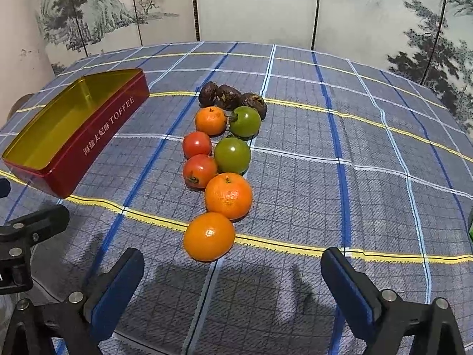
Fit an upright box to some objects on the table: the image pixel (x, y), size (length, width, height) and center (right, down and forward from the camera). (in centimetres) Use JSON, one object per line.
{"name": "orange fruit", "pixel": [209, 236], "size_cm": [3.5, 3.2, 3.0], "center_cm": [-2.0, 4.9, 15.9]}

